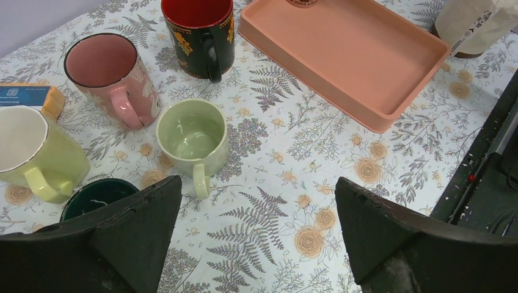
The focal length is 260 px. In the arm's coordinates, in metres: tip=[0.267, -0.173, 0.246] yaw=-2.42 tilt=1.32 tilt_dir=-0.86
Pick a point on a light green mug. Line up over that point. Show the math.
Light green mug: pixel (44, 161)
Going straight down, the gripper lands at: (249, 236)
Gap right in the picture ≈ -0.231 m
Gap up in the picture ≈ 0.065 m
Picture right, in the arm's axes = (cos(yaw), sin(yaw)) = (cos(-2.42), sin(-2.42)) = (-0.751, -0.661)
Picture up, in the arm's axes = (-sin(yaw), cos(yaw)) = (0.661, -0.751)
Move = gap right × picture right + gap up × picture up = -0.231 × (-0.751, -0.661) + 0.065 × (0.661, -0.751) = (0.216, 0.104) m
Target = tip + move = (0.267, -0.173) + (0.216, 0.104) = (0.483, -0.069) m
Length of the move = √(0.216² + 0.104²) = 0.240 m
Already lined up (within 0.02 m)? 0.240 ≥ 0.02, so no
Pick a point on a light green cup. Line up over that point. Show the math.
Light green cup: pixel (191, 126)
Going straight down, the gripper lands at: (249, 236)
Gap right in the picture ≈ -0.089 m
Gap up in the picture ≈ 0.150 m
Picture right, in the arm's axes = (cos(yaw), sin(yaw)) = (cos(-2.42), sin(-2.42)) = (-0.751, -0.661)
Picture up, in the arm's axes = (-sin(yaw), cos(yaw)) = (0.661, -0.751)
Move = gap right × picture right + gap up × picture up = -0.089 × (-0.751, -0.661) + 0.150 × (0.661, -0.751) = (0.166, -0.054) m
Target = tip + move = (0.267, -0.173) + (0.166, -0.054) = (0.433, -0.227) m
Length of the move = √(0.166² + (-0.054)²) = 0.175 m
Already lined up (within 0.02 m)? 0.175 ≥ 0.02, so no
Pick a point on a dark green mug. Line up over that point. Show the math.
Dark green mug: pixel (107, 190)
Going straight down, the gripper lands at: (249, 236)
Gap right in the picture ≈ -0.167 m
Gap up in the picture ≈ 0.039 m
Picture right, in the arm's axes = (cos(yaw), sin(yaw)) = (cos(-2.42), sin(-2.42)) = (-0.751, -0.661)
Picture up, in the arm's axes = (-sin(yaw), cos(yaw)) = (0.661, -0.751)
Move = gap right × picture right + gap up × picture up = -0.167 × (-0.751, -0.661) + 0.039 × (0.661, -0.751) = (0.151, 0.081) m
Target = tip + move = (0.267, -0.173) + (0.151, 0.081) = (0.418, -0.092) m
Length of the move = √(0.151² + 0.081²) = 0.171 m
Already lined up (within 0.02 m)? 0.171 ≥ 0.02, so no
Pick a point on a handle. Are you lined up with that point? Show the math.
Handle: pixel (207, 39)
Going straight down, the gripper lands at: (249, 236)
Gap right in the picture ≈ -0.065 m
Gap up in the picture ≈ 0.249 m
Picture right, in the arm's axes = (cos(yaw), sin(yaw)) = (cos(-2.42), sin(-2.42)) = (-0.751, -0.661)
Picture up, in the arm's axes = (-sin(yaw), cos(yaw)) = (0.661, -0.751)
Move = gap right × picture right + gap up × picture up = -0.065 × (-0.751, -0.661) + 0.249 × (0.661, -0.751) = (0.213, -0.144) m
Target = tip + move = (0.267, -0.173) + (0.213, -0.144) = (0.480, -0.317) m
Length of the move = √(0.213² + (-0.144)²) = 0.257 m
Lined up (within 0.02 m)? 0.257 ≥ 0.02, so no
